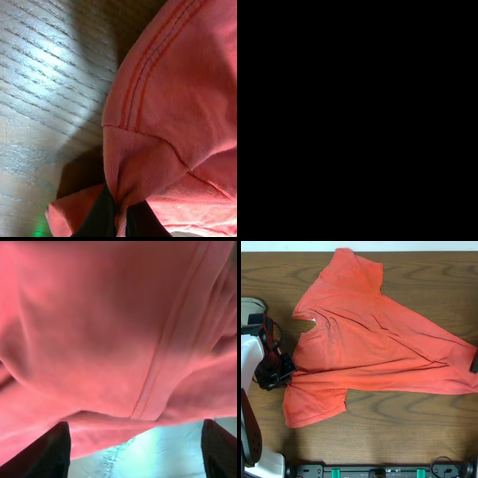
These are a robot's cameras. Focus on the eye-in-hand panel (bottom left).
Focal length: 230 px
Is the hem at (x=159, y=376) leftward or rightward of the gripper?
right
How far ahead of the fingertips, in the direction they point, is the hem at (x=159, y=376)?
around 65 millimetres
